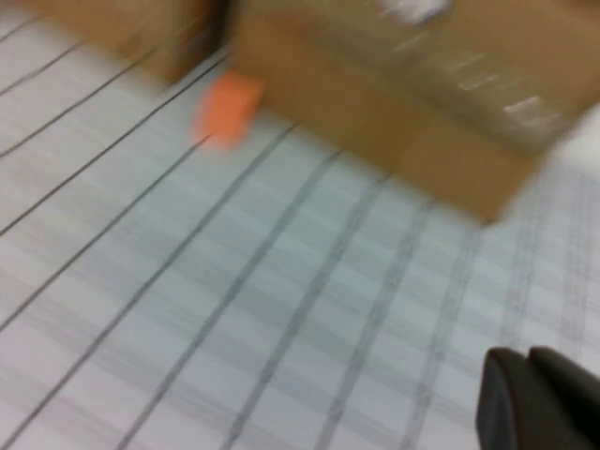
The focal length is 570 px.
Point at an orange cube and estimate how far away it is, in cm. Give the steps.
Location: (228, 109)
Opposite edges: (212, 143), (243, 74)
Span in pixels = sqrt((243 - 212)**2 + (143 - 74)**2) = 76 px
Actual span ~ 6.3 cm
Depth = focal length * actual span / span in pixels = 570 * 6.3 / 76 = 47.2 cm
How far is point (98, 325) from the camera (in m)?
0.341
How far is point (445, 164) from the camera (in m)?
0.468
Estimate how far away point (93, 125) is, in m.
0.452
